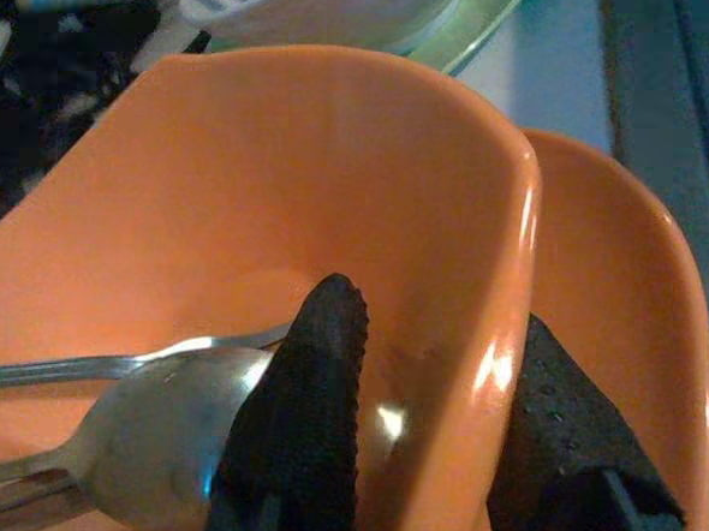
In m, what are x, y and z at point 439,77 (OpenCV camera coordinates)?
(0.017, -0.038, 0.097)

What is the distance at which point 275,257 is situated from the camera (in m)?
0.171

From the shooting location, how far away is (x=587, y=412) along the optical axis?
63 mm

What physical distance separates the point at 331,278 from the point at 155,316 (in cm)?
10.6

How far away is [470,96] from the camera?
0.089 metres

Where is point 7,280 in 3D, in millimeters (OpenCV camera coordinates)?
(-112, 5, 159)

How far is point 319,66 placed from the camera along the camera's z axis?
4.95 inches

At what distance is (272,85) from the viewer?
0.458ft

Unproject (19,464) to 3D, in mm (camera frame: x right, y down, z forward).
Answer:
(-86, 51, 127)

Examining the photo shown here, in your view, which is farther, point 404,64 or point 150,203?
point 150,203

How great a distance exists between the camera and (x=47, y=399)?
0.151 m

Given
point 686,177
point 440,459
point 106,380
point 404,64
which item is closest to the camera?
point 440,459

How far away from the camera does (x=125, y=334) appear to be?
0.176m

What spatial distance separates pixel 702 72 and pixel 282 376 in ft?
0.525

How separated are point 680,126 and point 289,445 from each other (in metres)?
0.145

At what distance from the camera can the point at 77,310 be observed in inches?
6.70

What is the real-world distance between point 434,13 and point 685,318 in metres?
0.148

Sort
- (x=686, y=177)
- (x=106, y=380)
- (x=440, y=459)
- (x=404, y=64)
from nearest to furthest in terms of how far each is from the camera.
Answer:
(x=440, y=459) → (x=404, y=64) → (x=686, y=177) → (x=106, y=380)

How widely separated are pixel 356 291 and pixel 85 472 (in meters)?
0.081

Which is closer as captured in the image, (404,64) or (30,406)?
(404,64)

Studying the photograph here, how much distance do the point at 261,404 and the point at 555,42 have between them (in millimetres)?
179

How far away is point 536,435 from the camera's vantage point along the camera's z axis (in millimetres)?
61

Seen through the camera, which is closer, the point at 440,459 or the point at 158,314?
the point at 440,459
